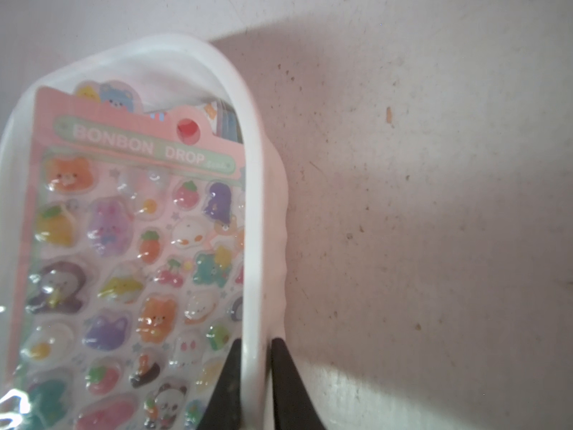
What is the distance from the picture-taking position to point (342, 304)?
0.123 meters

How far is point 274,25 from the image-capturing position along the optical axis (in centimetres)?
13.9

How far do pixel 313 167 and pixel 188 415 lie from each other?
12.8cm

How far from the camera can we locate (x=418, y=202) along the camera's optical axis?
0.377 ft

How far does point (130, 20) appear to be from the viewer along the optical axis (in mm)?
176

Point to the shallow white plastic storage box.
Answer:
(256, 178)

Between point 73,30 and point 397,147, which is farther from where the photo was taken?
point 73,30

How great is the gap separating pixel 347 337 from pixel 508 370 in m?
0.059

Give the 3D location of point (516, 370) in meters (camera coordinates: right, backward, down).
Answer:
(0.088, -0.104, 0.056)

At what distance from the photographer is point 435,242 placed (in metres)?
0.113

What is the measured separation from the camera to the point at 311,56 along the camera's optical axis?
0.431ft

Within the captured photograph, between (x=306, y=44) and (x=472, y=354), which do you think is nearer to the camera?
(x=472, y=354)

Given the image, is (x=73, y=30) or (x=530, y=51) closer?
(x=530, y=51)

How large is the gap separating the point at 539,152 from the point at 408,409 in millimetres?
112

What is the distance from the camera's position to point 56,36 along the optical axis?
0.687 feet

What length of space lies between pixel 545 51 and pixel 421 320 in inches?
4.30

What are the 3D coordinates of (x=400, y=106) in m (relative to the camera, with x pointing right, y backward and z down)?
(0.052, -0.118, -0.047)

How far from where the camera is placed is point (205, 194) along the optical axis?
0.356 ft
